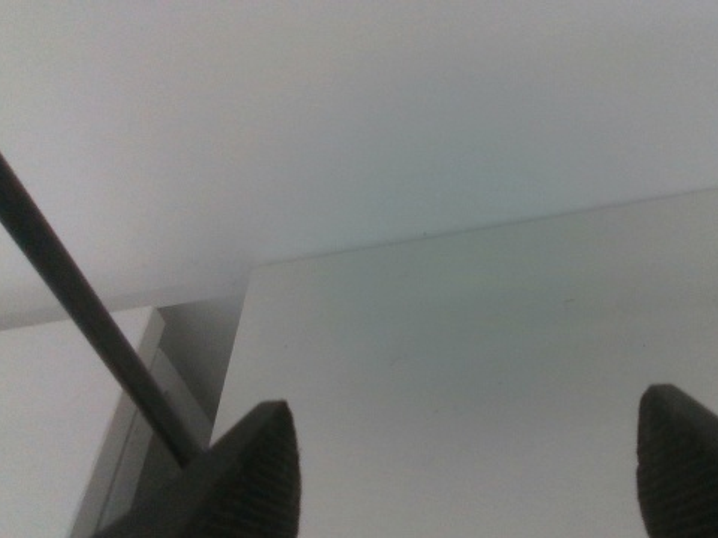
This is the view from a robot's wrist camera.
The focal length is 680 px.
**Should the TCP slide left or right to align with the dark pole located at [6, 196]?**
Hmm, left.

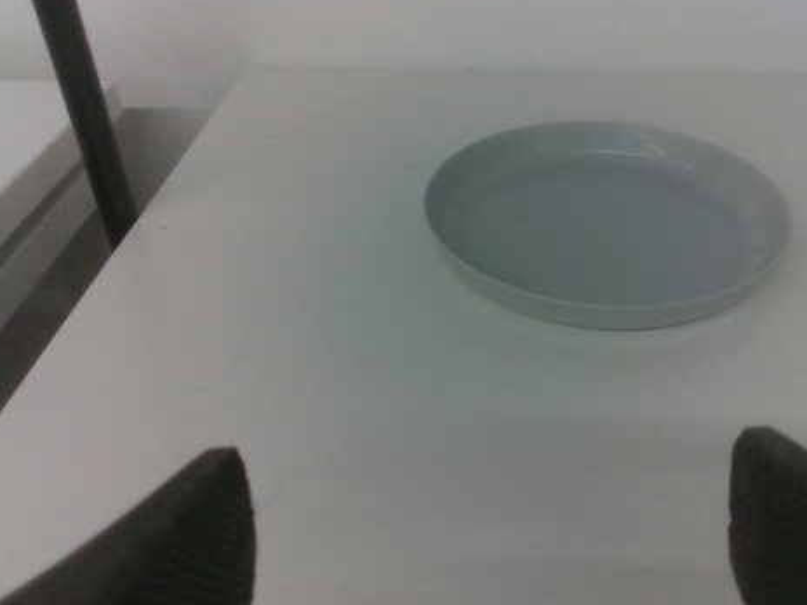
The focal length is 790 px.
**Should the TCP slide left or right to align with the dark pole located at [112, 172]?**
Hmm, left.

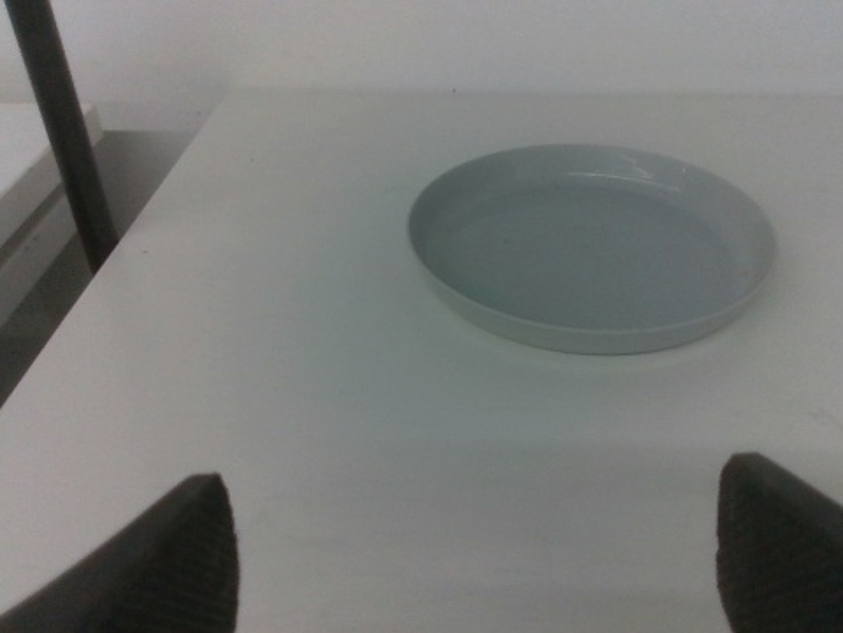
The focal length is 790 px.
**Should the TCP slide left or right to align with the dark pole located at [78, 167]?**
Hmm, left.

